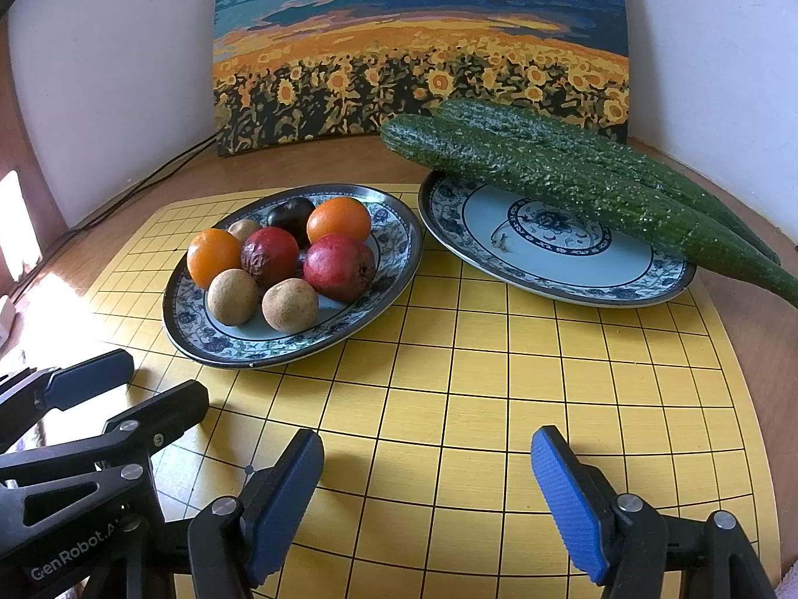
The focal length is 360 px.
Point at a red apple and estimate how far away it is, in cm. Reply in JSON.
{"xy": [339, 268], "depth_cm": 14.2}
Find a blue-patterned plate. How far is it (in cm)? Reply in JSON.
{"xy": [529, 244], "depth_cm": 18.5}
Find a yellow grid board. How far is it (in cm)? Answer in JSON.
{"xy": [429, 579], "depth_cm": 9.2}
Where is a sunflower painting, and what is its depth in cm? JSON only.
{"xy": [329, 43], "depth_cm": 27.1}
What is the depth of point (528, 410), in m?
0.129
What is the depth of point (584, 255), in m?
0.180
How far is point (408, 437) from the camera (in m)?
0.124
